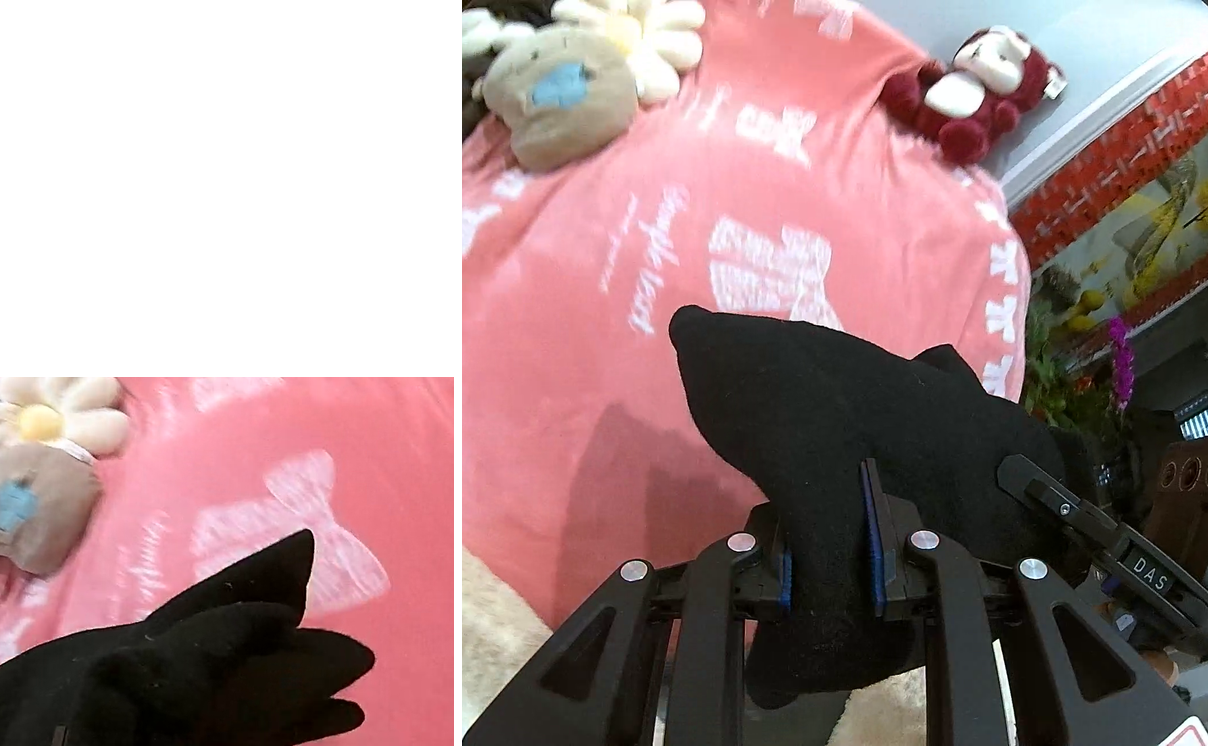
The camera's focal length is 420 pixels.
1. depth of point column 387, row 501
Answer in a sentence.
In this image, the depth of point column 387, row 501 is roughly 49.2 centimeters.
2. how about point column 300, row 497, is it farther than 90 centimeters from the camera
no
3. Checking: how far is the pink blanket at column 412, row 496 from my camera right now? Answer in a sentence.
In camera coordinates, the pink blanket at column 412, row 496 has a depth of 48.7 centimeters.
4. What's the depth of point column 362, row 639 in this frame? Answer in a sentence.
In camera coordinates, point column 362, row 639 has a depth of 38.1 centimeters.
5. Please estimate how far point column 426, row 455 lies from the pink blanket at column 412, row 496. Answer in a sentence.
Measured point to point, point column 426, row 455 and the pink blanket at column 412, row 496 are 9.8 centimeters apart.
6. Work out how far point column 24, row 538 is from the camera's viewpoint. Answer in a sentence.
The range from the camera to point column 24, row 538 is 80.1 centimeters.
